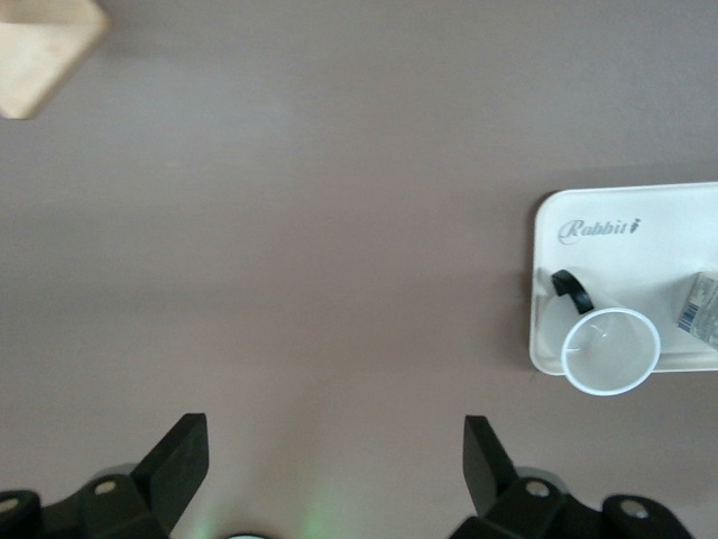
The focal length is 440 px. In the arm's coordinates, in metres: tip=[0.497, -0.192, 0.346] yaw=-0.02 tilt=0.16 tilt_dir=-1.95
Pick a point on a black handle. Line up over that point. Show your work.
Black handle: pixel (564, 281)
Going straight down, the gripper lands at: (371, 254)
Error right in the picture ≈ 0.201 m
Error up in the picture ≈ -0.017 m
Picture right, in the arm's axes = (cos(yaw), sin(yaw)) = (cos(-0.02), sin(-0.02)) = (1.000, -0.020)
Picture up, in the arm's axes = (-sin(yaw), cos(yaw)) = (0.020, 1.000)
Move = error right * picture right + error up * picture up = 0.201 * (1.000, -0.020) + (-0.017) * (0.020, 1.000) = (0.201, -0.021) m
Goal = tip + move = (0.497, -0.192) + (0.201, -0.021) = (0.698, -0.213) m
Distance to move = sqrt(0.201^2 + (-0.021)^2) = 0.202 m
Lined up to begin with (within 0.02 m)? 0.202 >= 0.02, so no
